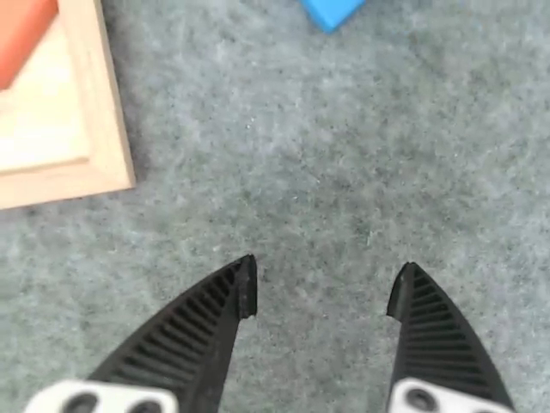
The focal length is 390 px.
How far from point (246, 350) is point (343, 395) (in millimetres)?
41

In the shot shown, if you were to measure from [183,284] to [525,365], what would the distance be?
13.9 centimetres

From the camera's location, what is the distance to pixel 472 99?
5.63 inches

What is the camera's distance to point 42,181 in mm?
117

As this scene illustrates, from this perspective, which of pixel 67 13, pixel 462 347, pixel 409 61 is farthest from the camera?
pixel 409 61

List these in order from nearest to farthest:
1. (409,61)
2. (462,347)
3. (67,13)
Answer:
(462,347) → (67,13) → (409,61)

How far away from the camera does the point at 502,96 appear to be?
0.145 m

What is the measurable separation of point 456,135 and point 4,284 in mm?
164

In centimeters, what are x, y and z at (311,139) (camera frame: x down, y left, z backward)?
(-2.4, -1.0, -13.6)

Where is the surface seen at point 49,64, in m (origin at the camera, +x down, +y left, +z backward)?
(-0.045, 0.073, -0.121)

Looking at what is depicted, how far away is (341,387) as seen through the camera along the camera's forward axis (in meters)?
0.146

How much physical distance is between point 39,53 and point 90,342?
9.5cm

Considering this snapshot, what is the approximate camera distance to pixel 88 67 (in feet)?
0.381

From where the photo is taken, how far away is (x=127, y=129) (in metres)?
0.128

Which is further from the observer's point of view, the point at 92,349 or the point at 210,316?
the point at 92,349

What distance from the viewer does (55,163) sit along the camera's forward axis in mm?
123

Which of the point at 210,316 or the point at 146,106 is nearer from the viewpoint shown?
the point at 210,316

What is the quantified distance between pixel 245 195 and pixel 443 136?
0.076 m

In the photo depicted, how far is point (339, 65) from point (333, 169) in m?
0.036

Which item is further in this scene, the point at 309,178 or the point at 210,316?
the point at 309,178

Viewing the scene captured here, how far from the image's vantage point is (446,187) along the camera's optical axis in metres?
0.145

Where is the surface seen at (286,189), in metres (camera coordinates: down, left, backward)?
(-0.006, -0.001, -0.136)

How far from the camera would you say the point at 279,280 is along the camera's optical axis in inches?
5.47
